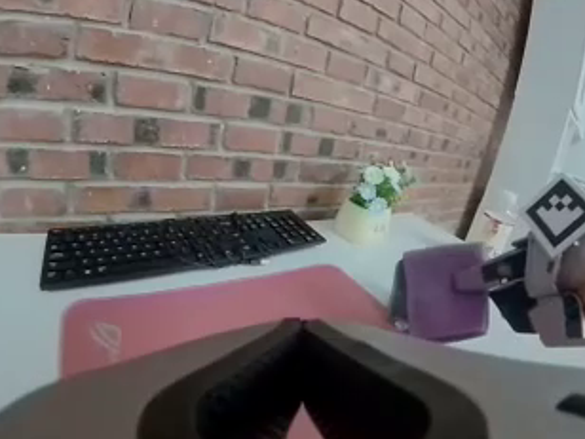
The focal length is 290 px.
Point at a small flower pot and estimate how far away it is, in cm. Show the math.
Pixel: (361, 227)
Endpoints: (336, 218), (388, 230)
Apparent span = sqrt((388 - 336)^2 + (230 - 218)^2) = 53 px
Real span: about 11.6 cm
Depth = focal length * real span / apparent span = 290 * 11.6 / 53 = 63.5 cm
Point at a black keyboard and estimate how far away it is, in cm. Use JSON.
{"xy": [124, 249], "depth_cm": 35.5}
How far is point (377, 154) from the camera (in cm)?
75.4
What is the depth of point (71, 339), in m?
0.221
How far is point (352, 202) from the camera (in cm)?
59.5
